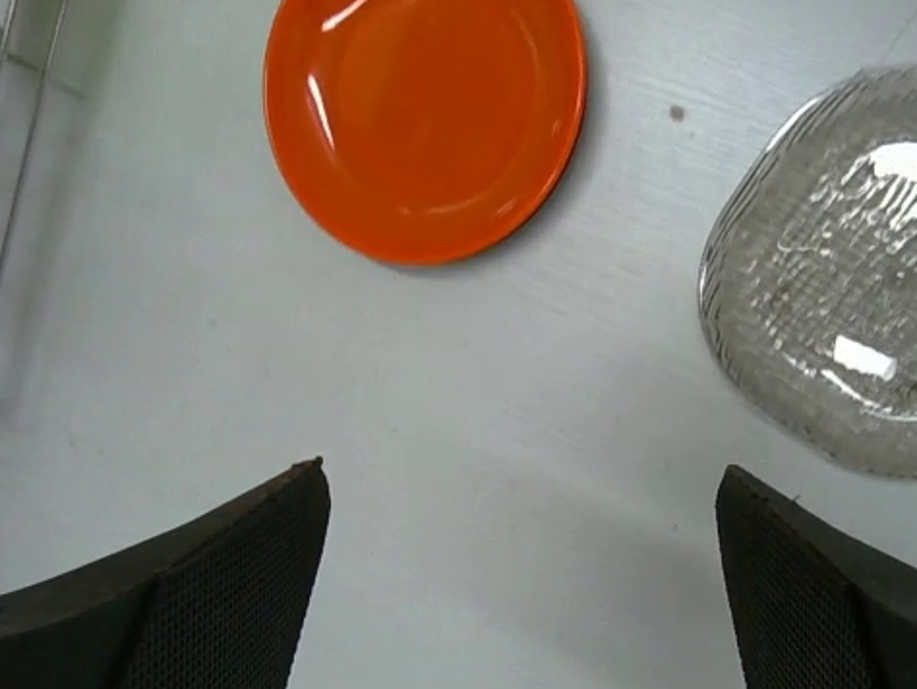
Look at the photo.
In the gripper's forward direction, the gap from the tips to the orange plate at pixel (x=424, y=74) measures 24.7 cm.
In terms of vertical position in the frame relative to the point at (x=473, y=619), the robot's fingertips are further up.
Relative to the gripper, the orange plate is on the left.
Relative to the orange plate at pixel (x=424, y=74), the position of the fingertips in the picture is lower.
